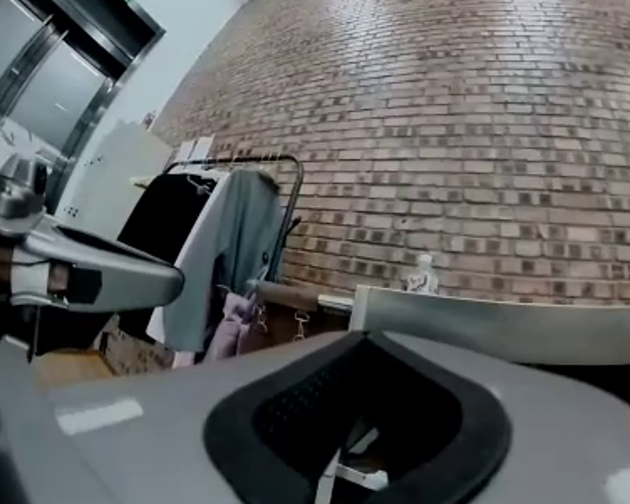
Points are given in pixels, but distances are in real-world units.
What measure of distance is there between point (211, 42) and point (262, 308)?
147.31 inches

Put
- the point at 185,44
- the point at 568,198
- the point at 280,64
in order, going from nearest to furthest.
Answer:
the point at 568,198 < the point at 280,64 < the point at 185,44

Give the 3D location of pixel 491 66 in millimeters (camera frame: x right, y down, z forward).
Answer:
(823, -879, 807)

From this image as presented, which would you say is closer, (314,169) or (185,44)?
(314,169)

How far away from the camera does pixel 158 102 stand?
2.476 meters

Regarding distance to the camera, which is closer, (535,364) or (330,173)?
(535,364)

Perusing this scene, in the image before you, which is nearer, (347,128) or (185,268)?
(185,268)

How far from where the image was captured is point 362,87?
1143mm

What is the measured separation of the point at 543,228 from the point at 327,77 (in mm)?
1390

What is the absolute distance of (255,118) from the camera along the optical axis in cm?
150.2

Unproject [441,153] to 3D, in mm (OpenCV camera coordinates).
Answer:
(492, -383, 856)

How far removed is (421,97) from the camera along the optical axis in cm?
95.7

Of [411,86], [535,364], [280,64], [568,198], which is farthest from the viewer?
[280,64]

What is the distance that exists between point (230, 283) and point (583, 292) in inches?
42.51

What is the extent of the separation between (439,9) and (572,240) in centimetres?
166.4

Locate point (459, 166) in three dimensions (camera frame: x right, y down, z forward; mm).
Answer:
(540, -312, 807)

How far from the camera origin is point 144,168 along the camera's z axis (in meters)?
1.736

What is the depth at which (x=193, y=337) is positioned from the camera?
60.8 centimetres

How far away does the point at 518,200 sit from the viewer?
67.7cm

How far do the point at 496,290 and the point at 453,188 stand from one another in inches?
15.52

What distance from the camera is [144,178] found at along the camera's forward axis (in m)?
1.141

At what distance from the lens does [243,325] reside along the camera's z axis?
0.750m

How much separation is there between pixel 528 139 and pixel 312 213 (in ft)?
3.103
